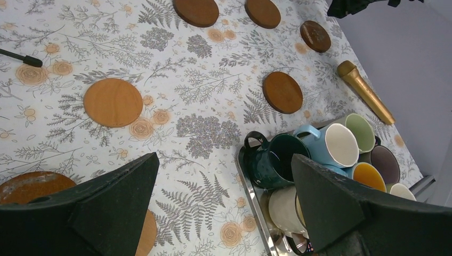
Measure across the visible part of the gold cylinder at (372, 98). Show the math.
True span ≈ 23.5 cm
Edges: (340, 63), (394, 121)
Span in pixels = sqrt((394 - 340)^2 + (121 - 63)^2) = 79 px
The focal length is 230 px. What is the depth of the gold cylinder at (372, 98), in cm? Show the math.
Distance from the camera = focal length * true span / span in pixels = 230 * 23.5 / 79 = 68.4 cm
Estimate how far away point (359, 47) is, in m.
0.770
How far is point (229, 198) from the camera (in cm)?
41.3
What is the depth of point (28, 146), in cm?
32.0
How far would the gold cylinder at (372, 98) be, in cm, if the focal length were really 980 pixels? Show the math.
Distance from the camera = focal length * true span / span in pixels = 980 * 23.5 / 79 = 291.5 cm
